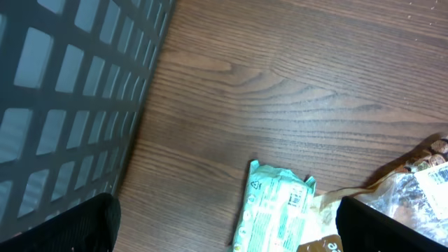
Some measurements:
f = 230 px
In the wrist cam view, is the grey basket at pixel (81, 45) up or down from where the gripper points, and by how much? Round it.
Up by 0.06m.
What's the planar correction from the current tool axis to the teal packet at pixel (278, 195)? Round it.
Right by 0.06m, down by 0.11m.
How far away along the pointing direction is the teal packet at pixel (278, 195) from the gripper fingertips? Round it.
0.13m.
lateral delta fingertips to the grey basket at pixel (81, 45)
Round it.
Left by 0.08m.
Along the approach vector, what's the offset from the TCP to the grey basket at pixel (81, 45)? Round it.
0.07m.
